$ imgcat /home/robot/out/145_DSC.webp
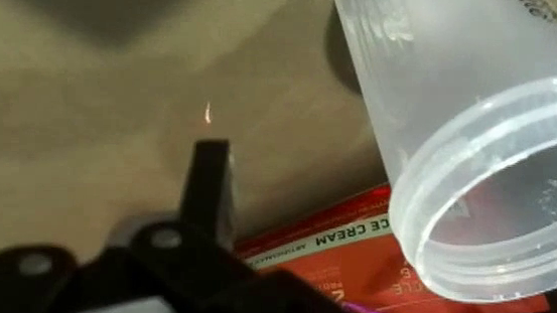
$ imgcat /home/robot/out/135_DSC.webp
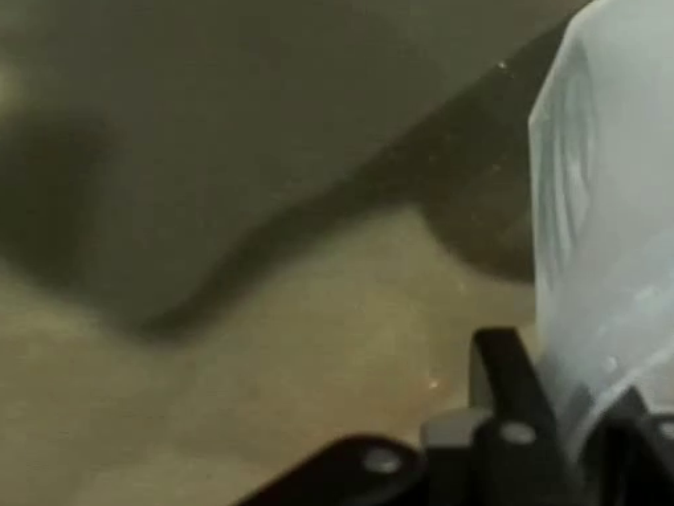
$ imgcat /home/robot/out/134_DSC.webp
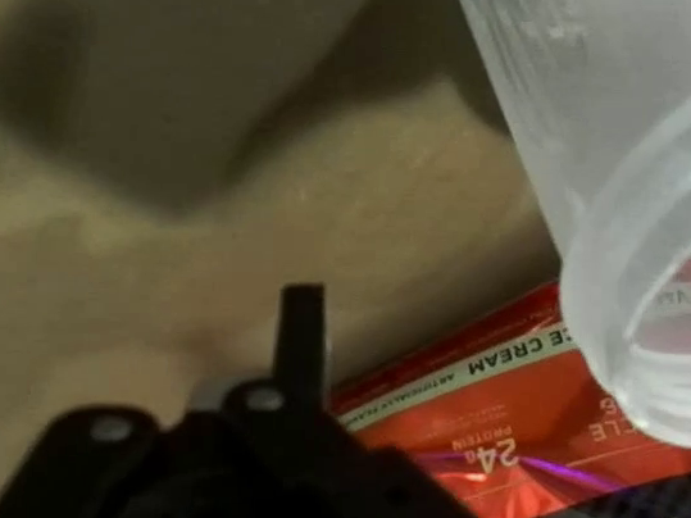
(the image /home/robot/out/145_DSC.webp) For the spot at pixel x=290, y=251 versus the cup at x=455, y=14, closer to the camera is the cup at x=455, y=14.
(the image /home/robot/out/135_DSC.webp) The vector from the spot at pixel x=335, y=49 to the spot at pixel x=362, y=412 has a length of 5.3 inches.
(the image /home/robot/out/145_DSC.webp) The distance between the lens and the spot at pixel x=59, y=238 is 16.0 inches.
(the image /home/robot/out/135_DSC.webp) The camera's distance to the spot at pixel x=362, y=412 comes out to 12.9 inches.
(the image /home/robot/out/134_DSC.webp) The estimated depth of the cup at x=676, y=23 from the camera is 6.2 inches.
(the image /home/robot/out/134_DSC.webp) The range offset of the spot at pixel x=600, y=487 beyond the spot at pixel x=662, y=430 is 4.5 inches.
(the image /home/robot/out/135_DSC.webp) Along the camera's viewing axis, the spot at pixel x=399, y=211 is 10.8 inches out.
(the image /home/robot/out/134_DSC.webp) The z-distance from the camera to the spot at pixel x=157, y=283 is 12.6 inches.
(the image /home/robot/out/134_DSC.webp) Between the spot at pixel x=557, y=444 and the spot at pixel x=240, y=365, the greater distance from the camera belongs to the spot at pixel x=240, y=365.
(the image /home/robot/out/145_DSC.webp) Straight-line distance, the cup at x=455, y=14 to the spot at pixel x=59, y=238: 10.2 inches.
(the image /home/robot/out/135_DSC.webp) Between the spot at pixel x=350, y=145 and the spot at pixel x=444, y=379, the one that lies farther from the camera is the spot at pixel x=444, y=379.
